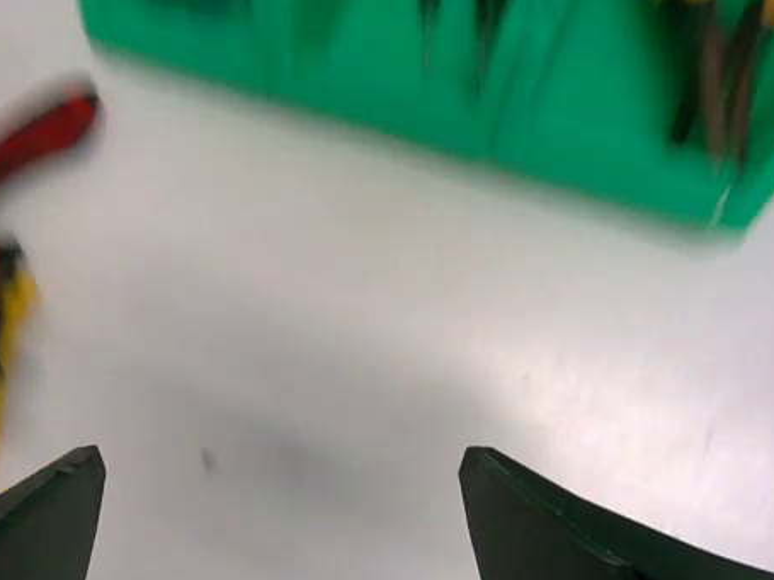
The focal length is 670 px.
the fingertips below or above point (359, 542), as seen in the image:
above
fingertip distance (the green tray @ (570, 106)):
26.3 cm
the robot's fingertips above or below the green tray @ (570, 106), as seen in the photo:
below
